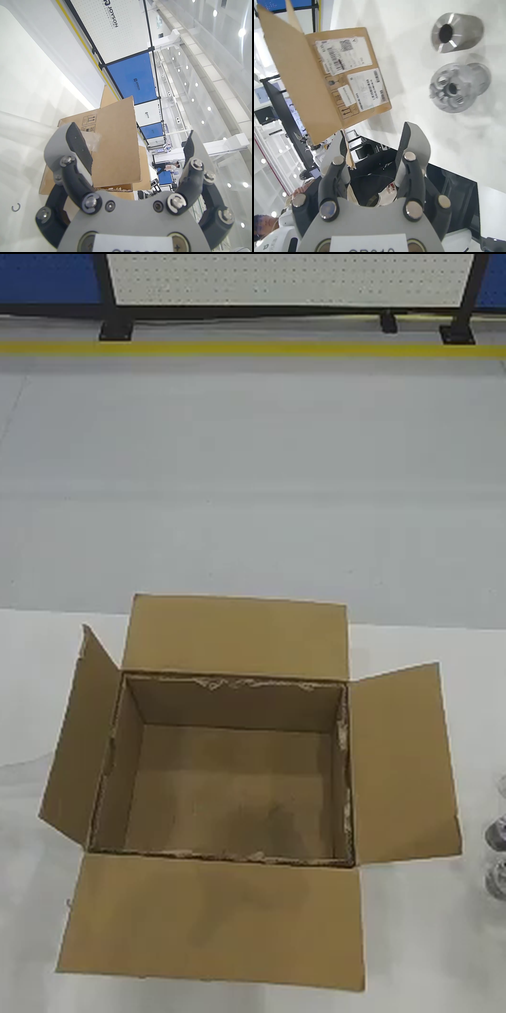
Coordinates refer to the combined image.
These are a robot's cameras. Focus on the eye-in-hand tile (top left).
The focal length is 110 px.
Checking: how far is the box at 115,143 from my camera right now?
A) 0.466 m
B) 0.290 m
B)
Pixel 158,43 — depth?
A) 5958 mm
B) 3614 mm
A)
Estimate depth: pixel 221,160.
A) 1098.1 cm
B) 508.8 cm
B)
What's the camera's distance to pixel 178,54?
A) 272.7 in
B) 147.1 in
A)
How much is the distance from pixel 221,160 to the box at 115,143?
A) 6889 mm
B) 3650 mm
A)
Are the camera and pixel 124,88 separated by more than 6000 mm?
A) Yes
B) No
B)
